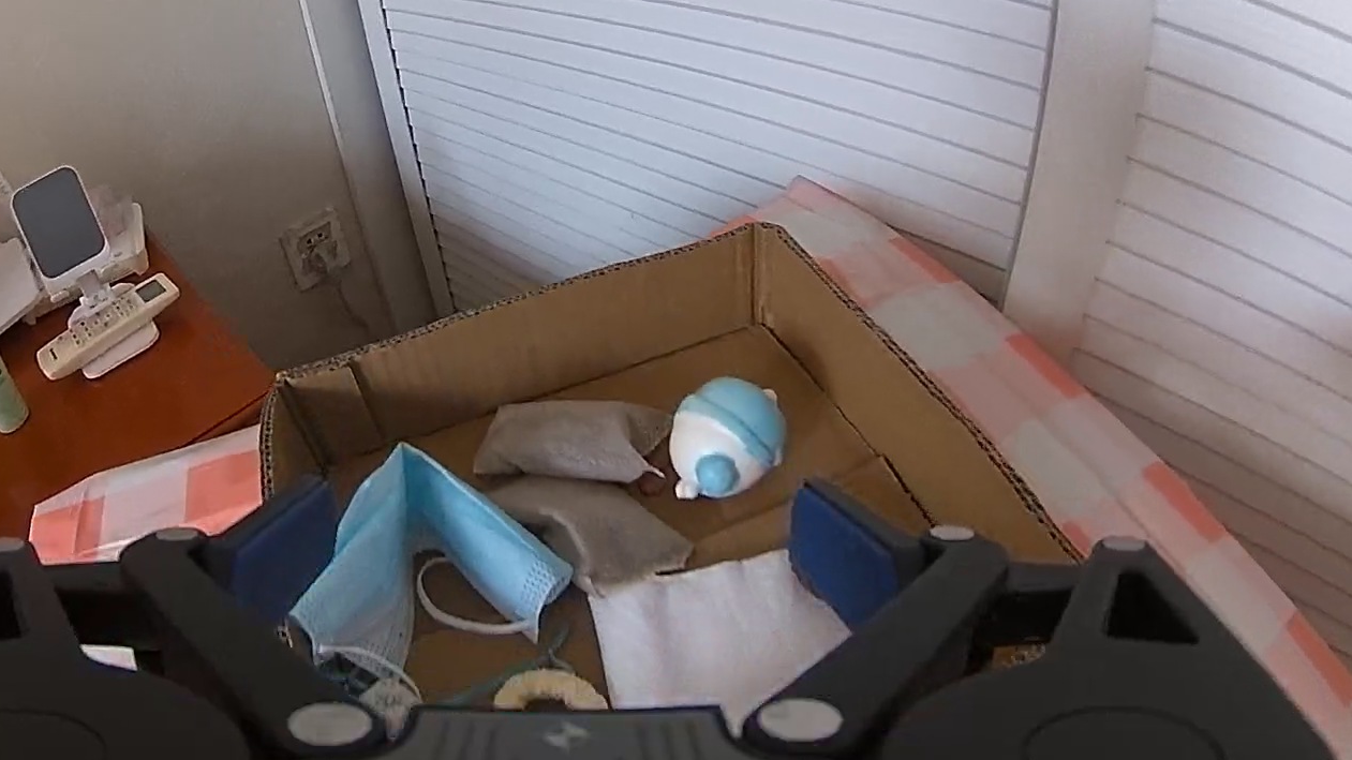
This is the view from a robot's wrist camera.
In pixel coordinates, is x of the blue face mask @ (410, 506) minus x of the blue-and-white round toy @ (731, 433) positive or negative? negative
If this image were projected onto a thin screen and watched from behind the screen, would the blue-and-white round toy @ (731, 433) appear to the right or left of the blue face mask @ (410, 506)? left
